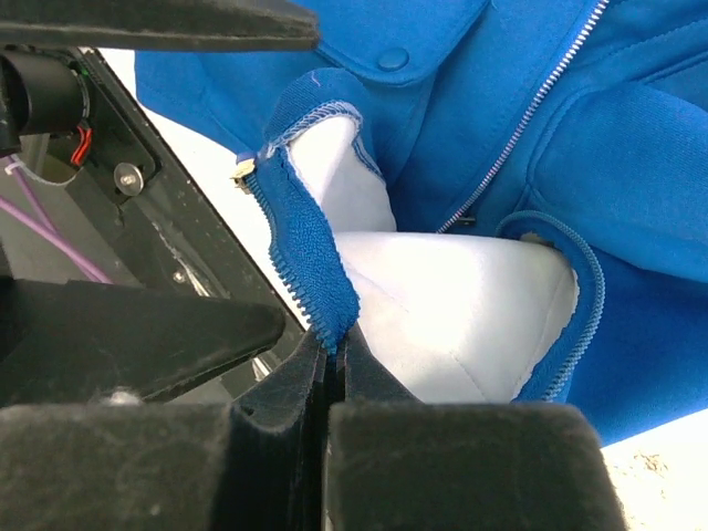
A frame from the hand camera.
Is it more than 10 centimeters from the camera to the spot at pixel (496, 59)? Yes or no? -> Yes
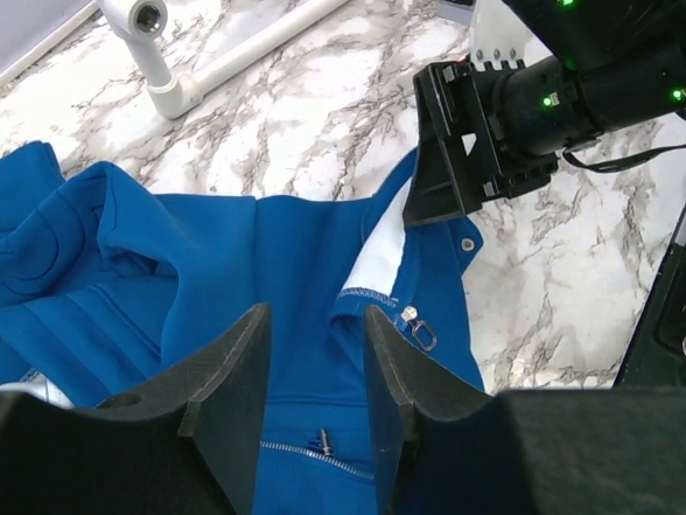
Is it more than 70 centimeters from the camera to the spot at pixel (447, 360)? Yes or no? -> No
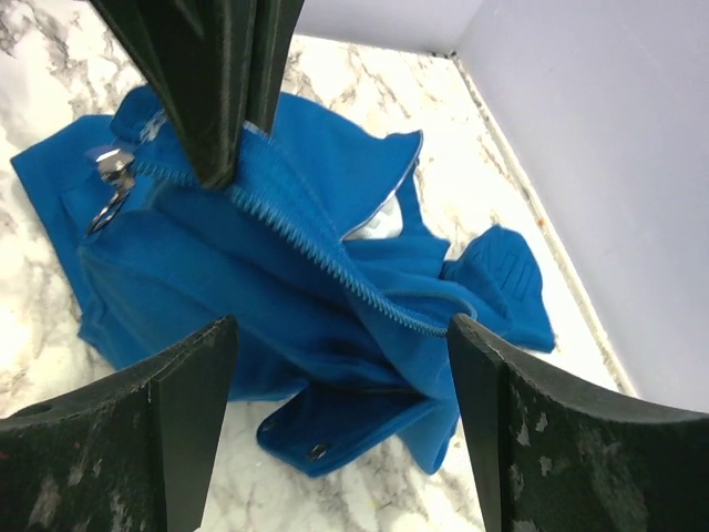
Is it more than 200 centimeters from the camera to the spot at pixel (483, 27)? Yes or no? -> No
